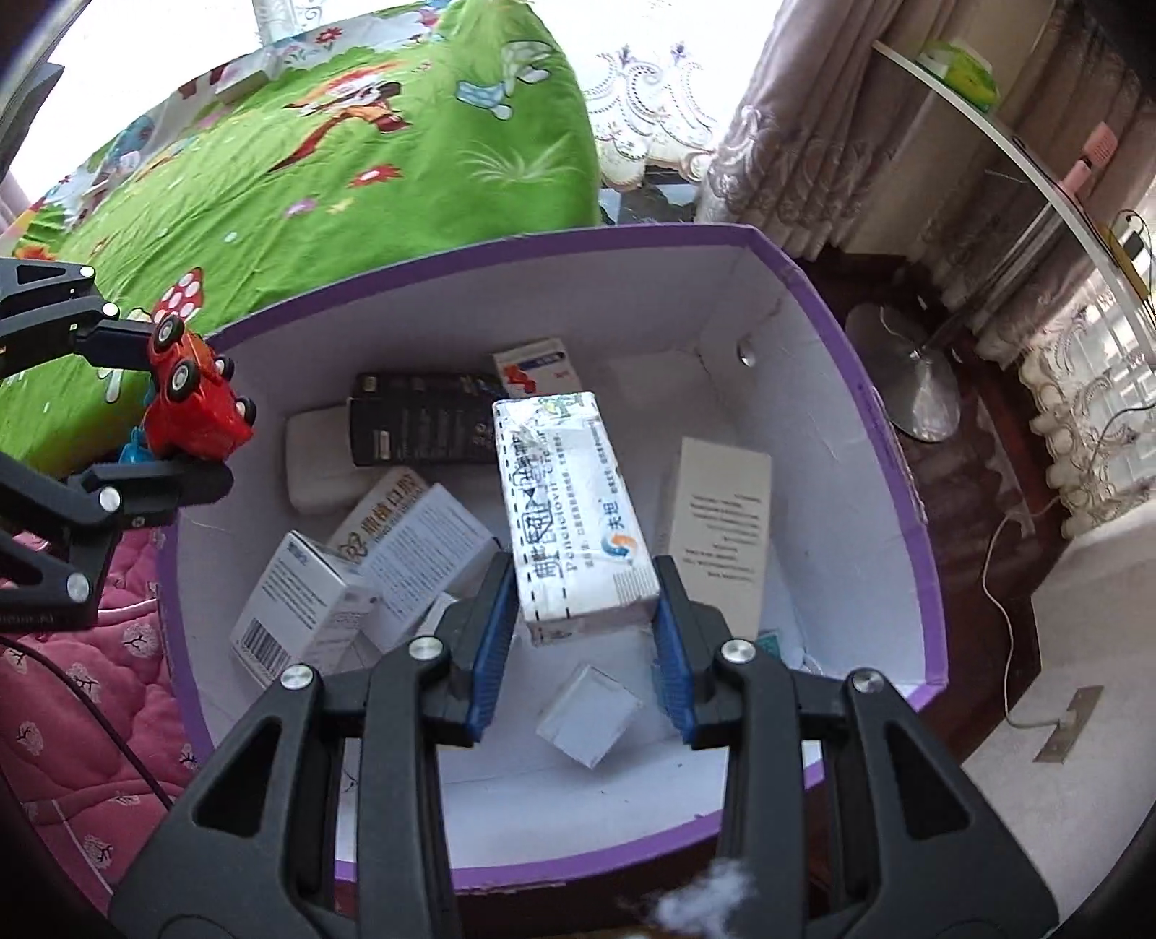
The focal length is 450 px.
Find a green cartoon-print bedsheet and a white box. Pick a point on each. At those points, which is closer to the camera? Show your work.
Green cartoon-print bedsheet: pixel (423, 128), depth ≈ 24.0 cm
White box: pixel (584, 565), depth ≈ 10.3 cm
Comparison: 10.3 < 24.0
Closer: white box
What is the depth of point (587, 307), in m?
0.232
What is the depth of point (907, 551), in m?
0.147
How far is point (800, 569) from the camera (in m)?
0.227
